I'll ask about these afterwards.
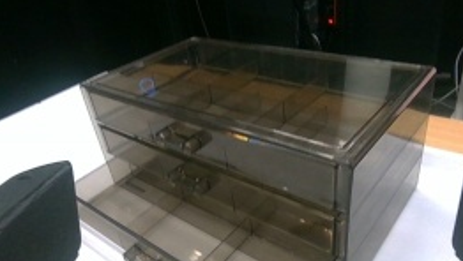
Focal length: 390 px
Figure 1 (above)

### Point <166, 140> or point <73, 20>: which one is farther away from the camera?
Point <73, 20>

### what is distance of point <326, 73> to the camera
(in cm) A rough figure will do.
About 30cm

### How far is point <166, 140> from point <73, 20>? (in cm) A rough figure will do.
About 89cm

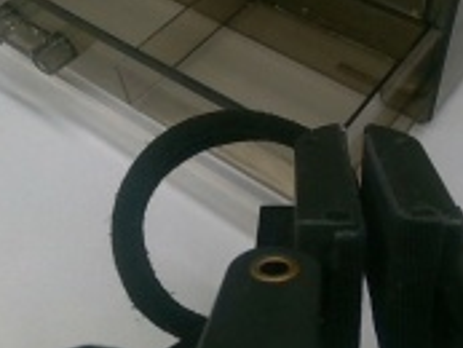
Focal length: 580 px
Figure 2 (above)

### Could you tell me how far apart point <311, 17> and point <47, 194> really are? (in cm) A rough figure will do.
About 10cm

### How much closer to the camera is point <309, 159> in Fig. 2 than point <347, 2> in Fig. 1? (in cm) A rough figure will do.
182cm

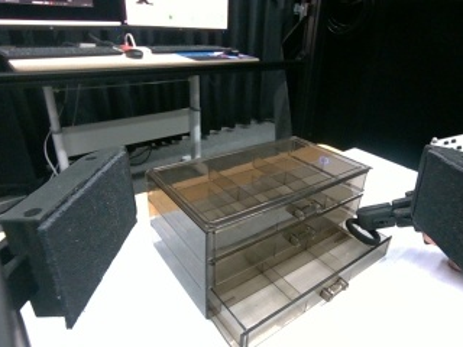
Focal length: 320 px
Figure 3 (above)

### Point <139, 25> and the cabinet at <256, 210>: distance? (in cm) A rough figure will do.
About 152cm

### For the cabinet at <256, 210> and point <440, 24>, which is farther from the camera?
Point <440, 24>

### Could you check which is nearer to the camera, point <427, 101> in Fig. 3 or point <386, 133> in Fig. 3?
Point <427, 101> in Fig. 3

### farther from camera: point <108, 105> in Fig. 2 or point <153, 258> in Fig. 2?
Point <108, 105> in Fig. 2

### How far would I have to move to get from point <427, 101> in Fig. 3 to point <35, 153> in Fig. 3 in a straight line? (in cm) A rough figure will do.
About 174cm

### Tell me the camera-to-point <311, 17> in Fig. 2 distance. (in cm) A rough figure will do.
About 20cm

